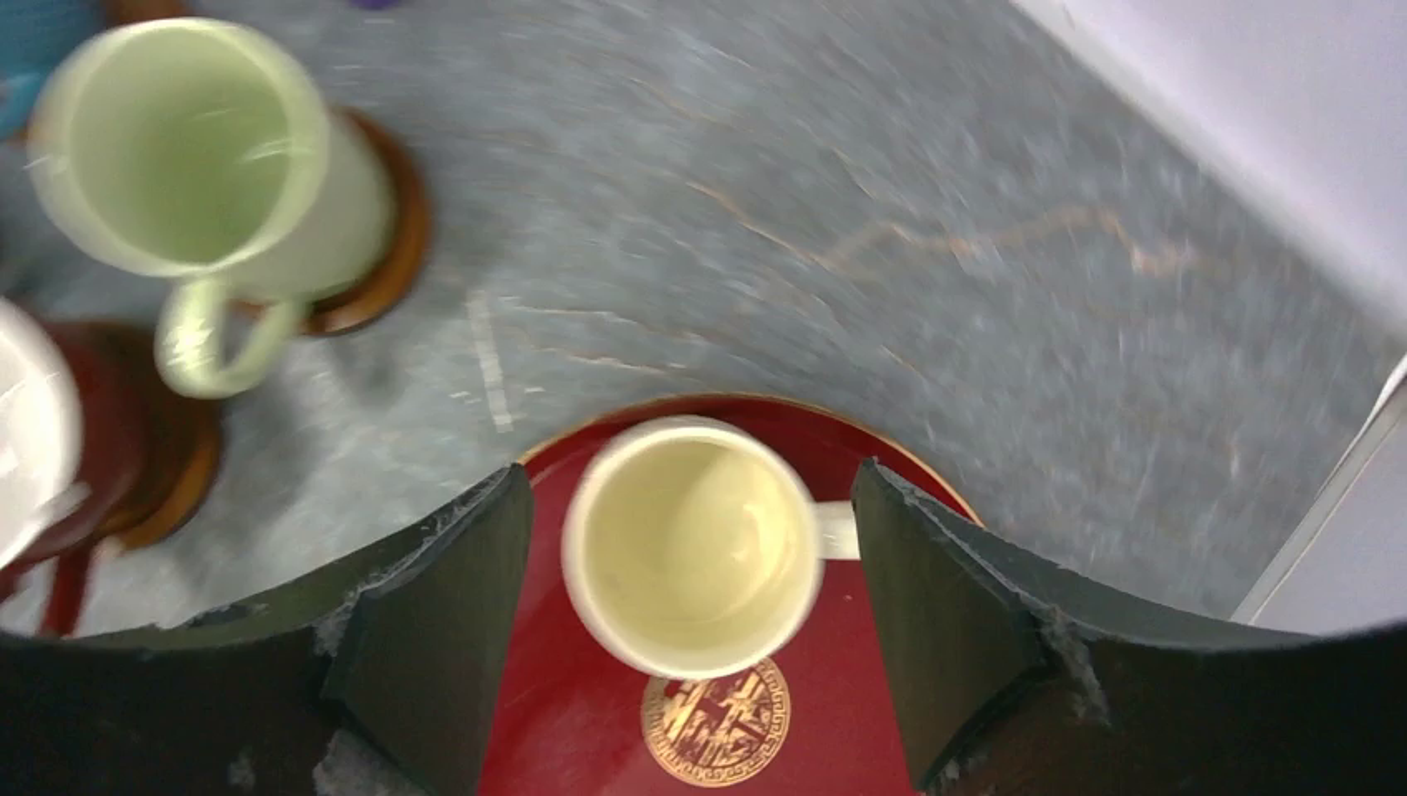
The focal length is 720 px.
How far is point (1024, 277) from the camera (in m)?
0.36
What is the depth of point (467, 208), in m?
0.34
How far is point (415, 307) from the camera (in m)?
0.34
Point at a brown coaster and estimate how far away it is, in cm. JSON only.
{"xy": [163, 498], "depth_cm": 31.4}
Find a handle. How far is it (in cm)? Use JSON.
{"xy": [833, 513], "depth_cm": 28.0}
